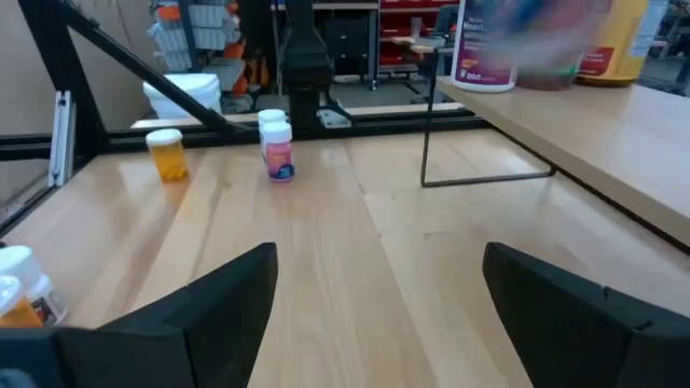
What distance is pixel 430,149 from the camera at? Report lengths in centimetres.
59.2 centimetres.
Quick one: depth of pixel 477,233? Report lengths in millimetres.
384 millimetres.
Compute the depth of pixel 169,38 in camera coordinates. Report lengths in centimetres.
226.7 centimetres.
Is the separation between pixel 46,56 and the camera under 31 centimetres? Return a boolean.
False
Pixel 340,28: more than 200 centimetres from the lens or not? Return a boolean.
True
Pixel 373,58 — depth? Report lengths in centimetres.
392.5 centimetres.
